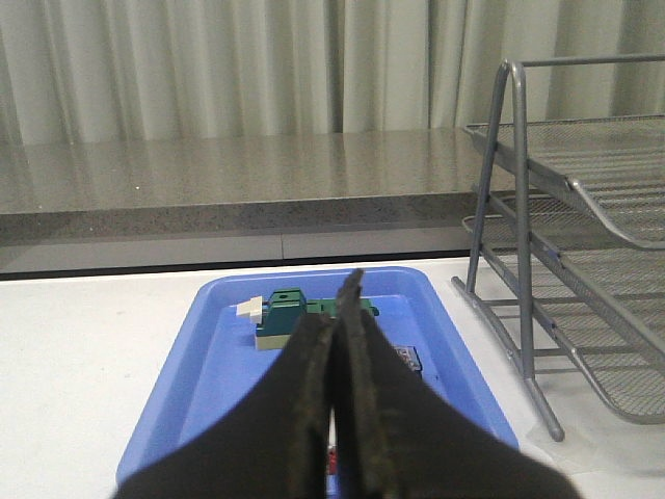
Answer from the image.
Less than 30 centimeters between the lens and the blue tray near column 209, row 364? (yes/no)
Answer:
no
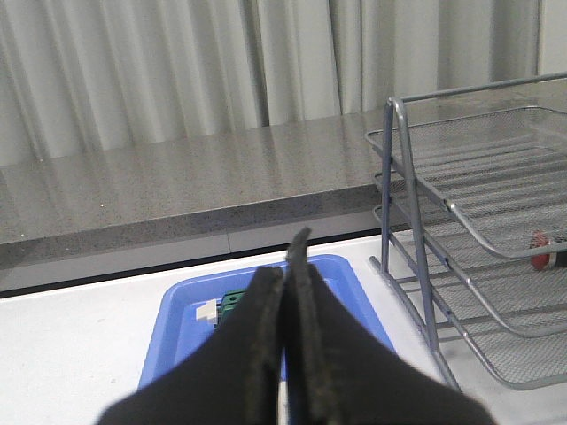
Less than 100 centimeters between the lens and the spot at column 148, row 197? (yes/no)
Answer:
yes
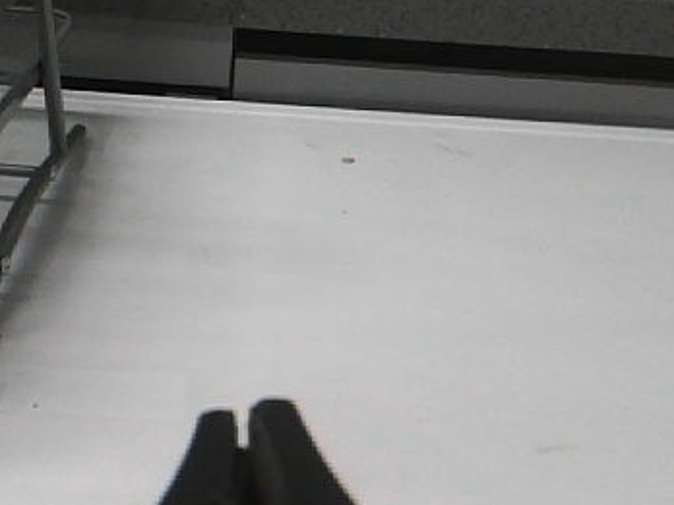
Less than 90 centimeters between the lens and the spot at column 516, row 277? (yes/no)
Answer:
yes
